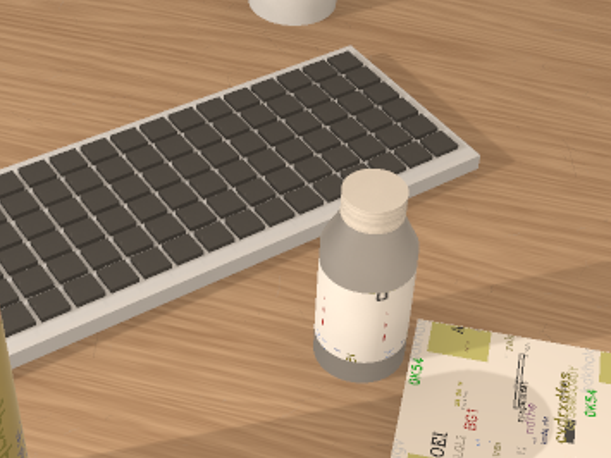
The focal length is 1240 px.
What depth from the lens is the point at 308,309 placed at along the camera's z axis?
641 mm

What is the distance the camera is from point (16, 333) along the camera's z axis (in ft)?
1.974

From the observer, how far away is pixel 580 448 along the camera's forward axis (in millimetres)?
568

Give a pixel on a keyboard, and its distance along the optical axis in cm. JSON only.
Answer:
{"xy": [145, 204], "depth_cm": 67.1}

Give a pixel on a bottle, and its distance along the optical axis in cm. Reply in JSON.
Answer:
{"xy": [365, 279], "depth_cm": 55.7}

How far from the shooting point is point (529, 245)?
684 mm

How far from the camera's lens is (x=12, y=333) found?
1.969 ft

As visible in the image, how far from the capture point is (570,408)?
58.5 centimetres

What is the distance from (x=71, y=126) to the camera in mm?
745
